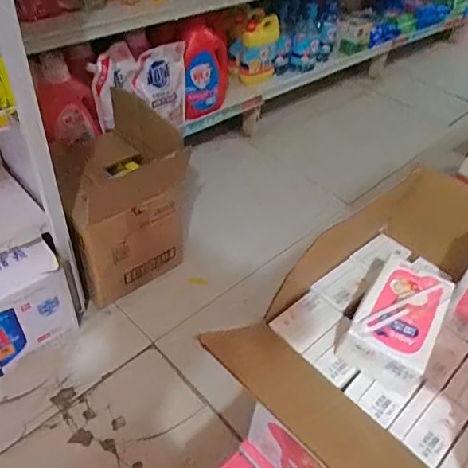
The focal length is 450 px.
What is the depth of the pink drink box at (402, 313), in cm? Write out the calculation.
Endpoints: (429, 271), (374, 377)
True size: about 10.5 cm
Apparent size = sqrt((429 - 374)^2 + (377 - 271)^2) = 119 px
Depth = focal length * true size / apparent size = 450 * 10.5 / 119 = 39.7 cm
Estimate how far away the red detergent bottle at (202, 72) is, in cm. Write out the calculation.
Endpoints: (202, 24), (206, 115)
True size: about 28.4 cm
Apparent size = sqrt((206 - 202)^2 + (115 - 24)^2) = 91 px
Depth = focal length * true size / apparent size = 450 * 28.4 / 91 = 140.4 cm
